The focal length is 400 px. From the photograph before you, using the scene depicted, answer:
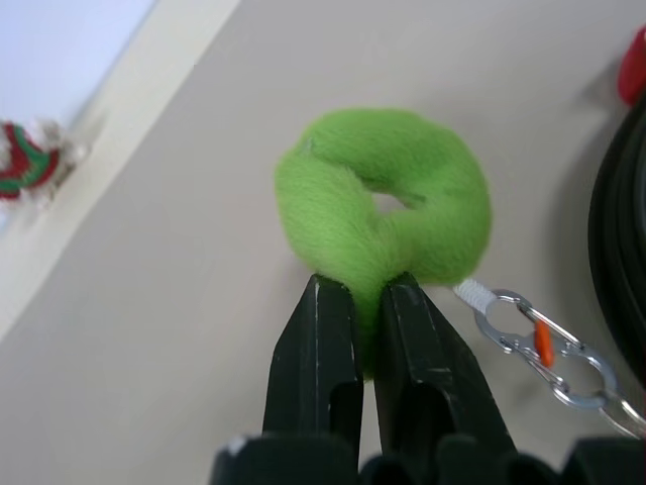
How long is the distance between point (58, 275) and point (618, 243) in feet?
1.095

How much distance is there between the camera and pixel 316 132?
96 millimetres

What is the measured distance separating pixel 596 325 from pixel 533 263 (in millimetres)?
22

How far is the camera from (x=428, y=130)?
0.099 metres

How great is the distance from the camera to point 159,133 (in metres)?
0.290

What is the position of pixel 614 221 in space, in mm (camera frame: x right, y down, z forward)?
(80, -6, 108)

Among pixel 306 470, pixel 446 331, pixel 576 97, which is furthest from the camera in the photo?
pixel 576 97

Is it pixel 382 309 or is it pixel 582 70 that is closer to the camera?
pixel 382 309

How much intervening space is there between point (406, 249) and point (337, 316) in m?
0.025

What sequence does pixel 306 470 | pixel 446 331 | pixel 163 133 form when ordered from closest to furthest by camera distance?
pixel 306 470 < pixel 446 331 < pixel 163 133

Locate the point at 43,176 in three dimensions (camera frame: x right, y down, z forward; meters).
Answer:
(-0.250, -0.062, 0.354)

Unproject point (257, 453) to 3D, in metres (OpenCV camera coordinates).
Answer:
(-0.008, 0.026, 0.049)

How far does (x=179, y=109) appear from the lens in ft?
0.948

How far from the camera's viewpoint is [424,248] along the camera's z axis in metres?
0.092

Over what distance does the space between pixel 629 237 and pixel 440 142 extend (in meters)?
0.057

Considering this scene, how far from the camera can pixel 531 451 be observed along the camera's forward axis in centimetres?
9.8

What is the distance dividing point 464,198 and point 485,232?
0.011m

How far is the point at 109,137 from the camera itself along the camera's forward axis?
0.346 m

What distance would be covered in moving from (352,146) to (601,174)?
3.06 inches

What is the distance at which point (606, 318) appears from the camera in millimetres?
105

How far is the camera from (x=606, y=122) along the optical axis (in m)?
0.122

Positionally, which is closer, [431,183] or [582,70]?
[431,183]
